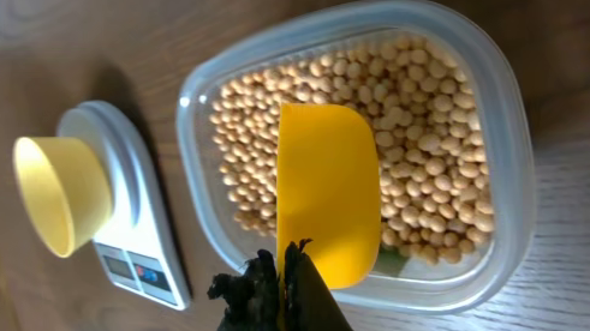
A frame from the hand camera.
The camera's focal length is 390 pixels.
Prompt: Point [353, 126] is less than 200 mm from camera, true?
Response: Yep

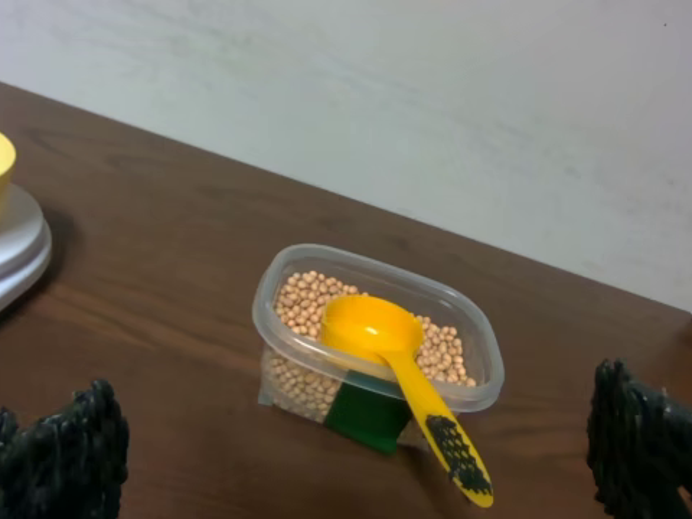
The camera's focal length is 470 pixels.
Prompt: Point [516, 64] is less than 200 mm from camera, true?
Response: Nope

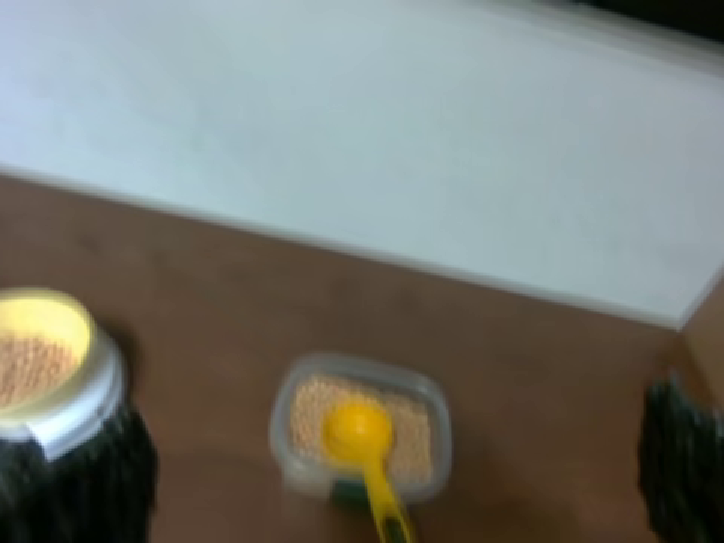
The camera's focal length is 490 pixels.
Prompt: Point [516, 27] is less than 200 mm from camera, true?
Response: Nope

